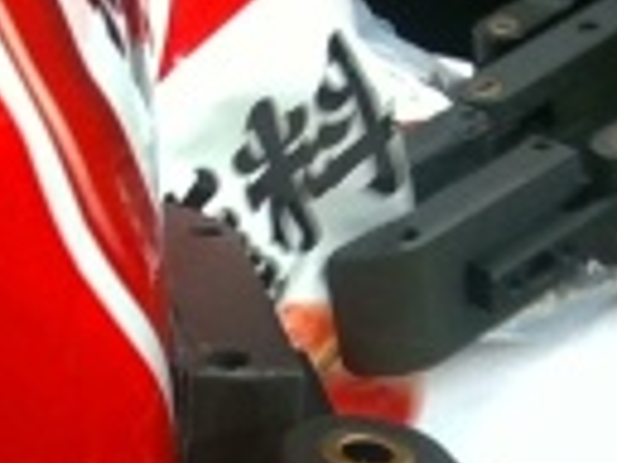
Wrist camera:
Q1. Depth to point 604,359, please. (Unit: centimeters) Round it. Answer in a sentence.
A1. The estimated depth of point 604,359 from the camera is 37 centimeters.

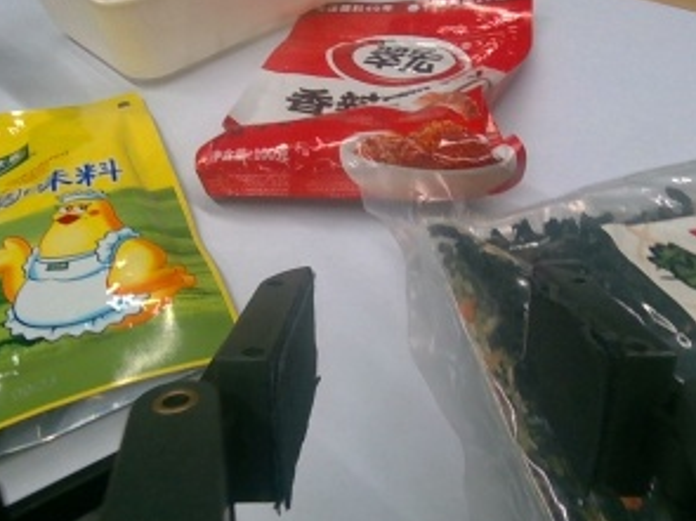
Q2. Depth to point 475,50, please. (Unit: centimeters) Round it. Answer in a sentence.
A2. The estimated depth of point 475,50 from the camera is 31 centimeters.

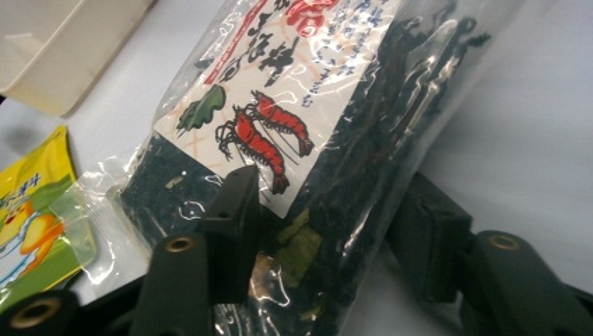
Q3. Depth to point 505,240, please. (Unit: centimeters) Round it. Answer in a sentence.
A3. The estimated depth of point 505,240 from the camera is 6 centimeters.

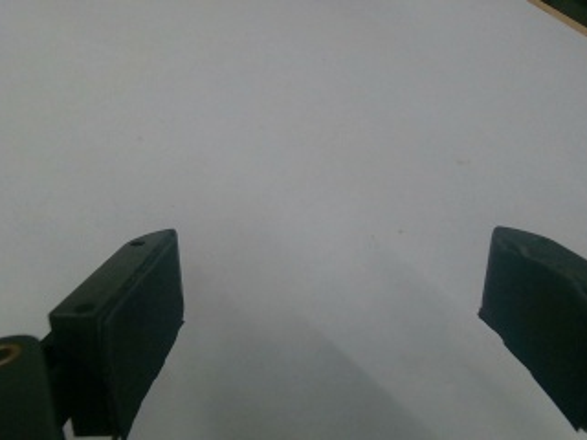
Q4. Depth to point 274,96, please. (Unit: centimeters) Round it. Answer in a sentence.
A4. The estimated depth of point 274,96 from the camera is 19 centimeters.

